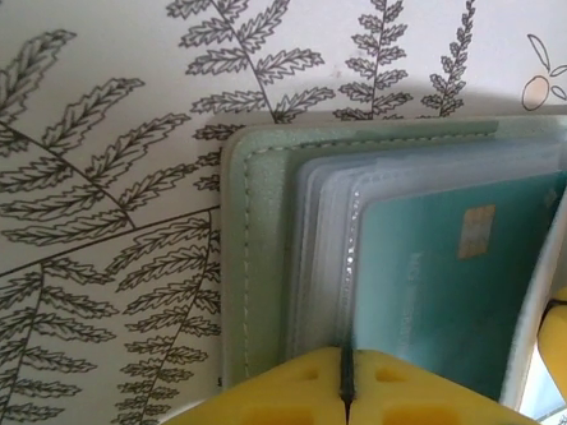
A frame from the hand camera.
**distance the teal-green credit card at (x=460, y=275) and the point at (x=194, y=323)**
Approx. 0.054 m

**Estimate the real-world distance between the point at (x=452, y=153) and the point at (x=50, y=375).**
Approx. 0.077 m

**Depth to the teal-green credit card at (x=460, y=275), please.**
Approx. 0.102 m

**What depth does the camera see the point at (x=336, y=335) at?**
Approx. 0.092 m

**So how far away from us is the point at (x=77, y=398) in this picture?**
Approx. 0.085 m

